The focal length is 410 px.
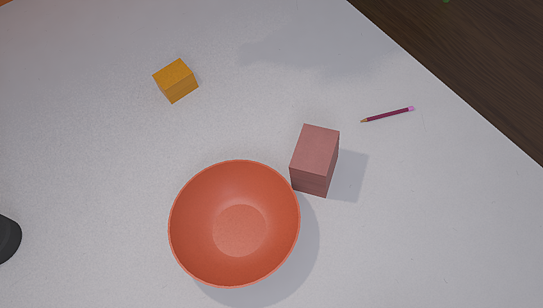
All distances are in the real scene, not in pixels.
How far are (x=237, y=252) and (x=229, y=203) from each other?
0.077 m

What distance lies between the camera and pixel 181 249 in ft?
1.871

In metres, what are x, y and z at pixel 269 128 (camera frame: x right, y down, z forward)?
(-0.004, -0.043, 0.692)

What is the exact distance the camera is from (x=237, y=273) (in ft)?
1.850

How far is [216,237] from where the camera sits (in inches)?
23.87

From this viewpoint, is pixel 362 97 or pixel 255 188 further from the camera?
pixel 362 97

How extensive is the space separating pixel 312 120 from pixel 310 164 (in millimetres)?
144

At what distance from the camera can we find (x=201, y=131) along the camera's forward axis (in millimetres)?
703

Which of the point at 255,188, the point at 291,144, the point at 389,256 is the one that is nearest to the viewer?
the point at 389,256

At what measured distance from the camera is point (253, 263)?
577 mm

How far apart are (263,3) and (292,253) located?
0.512 metres

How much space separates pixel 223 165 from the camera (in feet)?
2.016

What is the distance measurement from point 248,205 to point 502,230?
360mm

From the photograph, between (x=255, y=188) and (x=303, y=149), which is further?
(x=255, y=188)

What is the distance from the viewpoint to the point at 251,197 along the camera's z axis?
0.628 meters

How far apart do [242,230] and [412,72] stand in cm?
39.6

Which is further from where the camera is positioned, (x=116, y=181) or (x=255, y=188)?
(x=116, y=181)

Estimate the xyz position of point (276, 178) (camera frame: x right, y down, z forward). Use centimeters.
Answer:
(0.7, 3.5, 59.9)

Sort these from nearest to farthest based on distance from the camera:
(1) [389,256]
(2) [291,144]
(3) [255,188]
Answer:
1. (1) [389,256]
2. (3) [255,188]
3. (2) [291,144]

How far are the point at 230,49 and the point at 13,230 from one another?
0.472 meters

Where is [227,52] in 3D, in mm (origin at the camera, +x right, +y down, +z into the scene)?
(-83, -192, 784)

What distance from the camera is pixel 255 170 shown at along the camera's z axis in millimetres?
614

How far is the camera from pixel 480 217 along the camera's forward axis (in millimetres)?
583
